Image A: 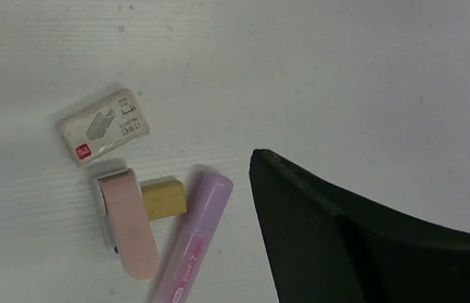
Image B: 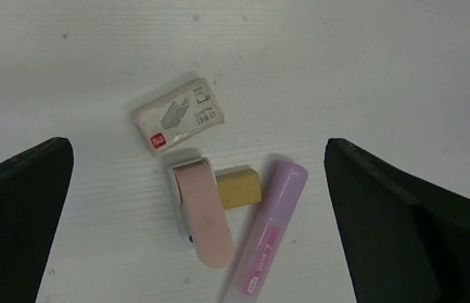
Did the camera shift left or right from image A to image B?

left

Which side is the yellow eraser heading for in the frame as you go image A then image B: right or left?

right

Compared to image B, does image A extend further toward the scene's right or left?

right

